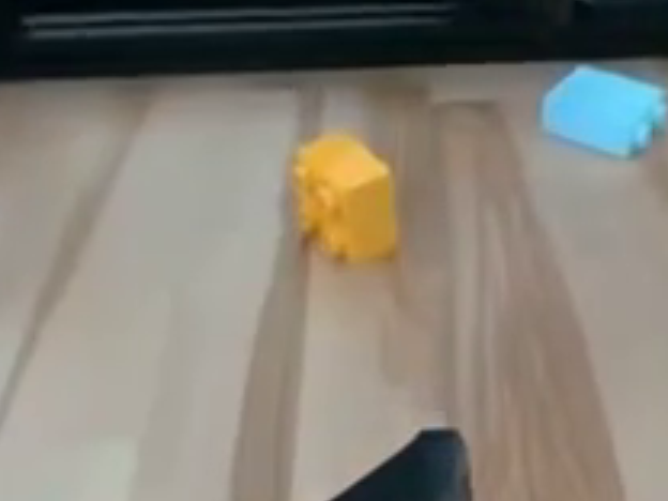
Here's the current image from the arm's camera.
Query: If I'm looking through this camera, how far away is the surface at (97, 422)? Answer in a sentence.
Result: Looking through the camera, the surface at (97, 422) is about 31.8 centimeters away.
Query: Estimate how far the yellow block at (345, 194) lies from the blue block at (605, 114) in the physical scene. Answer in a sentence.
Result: Taking depth into account, the blue block at (605, 114) and the yellow block at (345, 194) are 11.6 centimeters apart.
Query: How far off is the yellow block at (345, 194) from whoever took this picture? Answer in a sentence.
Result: The depth at the yellow block at (345, 194) is 34.5 centimeters.
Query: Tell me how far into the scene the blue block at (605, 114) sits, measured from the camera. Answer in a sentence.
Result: Measured from the camera, the blue block at (605, 114) is 39.5 centimeters away.
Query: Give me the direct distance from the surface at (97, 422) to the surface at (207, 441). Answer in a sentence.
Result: The surface at (97, 422) and the surface at (207, 441) sit about 3.4 centimeters from each other.
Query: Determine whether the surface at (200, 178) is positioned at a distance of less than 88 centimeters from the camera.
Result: yes
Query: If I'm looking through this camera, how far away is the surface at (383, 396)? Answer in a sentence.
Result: The camera sees the surface at (383, 396) at a depth of 31.3 centimeters.
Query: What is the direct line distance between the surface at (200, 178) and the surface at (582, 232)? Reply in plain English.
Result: Straight-line distance, the surface at (200, 178) to the surface at (582, 232): 14.4 centimeters.
